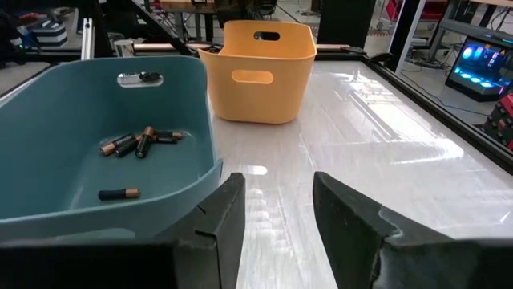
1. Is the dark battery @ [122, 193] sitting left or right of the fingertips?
left
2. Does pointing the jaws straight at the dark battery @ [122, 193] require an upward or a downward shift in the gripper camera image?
down
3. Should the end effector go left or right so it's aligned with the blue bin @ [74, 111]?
left
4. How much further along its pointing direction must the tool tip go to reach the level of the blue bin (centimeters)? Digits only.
23.5
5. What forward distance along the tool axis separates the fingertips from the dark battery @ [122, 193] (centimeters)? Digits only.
16.5
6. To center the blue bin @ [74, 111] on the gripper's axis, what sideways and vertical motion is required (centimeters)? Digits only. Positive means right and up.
(-25.0, -2.2)
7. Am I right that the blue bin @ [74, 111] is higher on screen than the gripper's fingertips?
yes
